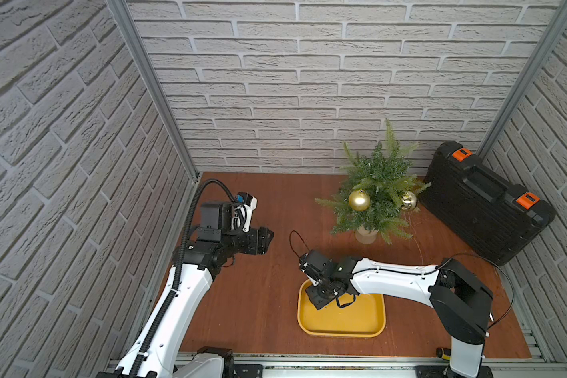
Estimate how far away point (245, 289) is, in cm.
92.1
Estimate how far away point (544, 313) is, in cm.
86.5
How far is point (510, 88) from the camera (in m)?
0.970
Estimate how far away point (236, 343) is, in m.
0.819
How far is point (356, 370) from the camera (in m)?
0.783
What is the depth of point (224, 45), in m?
0.865
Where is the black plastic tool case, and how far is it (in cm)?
(495, 217), 86.3 cm
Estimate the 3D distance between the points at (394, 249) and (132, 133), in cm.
90.8
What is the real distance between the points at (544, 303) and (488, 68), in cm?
74.2
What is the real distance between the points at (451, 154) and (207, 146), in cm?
90.1
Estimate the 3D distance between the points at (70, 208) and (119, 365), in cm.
42.2
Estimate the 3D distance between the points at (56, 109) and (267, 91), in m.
0.563
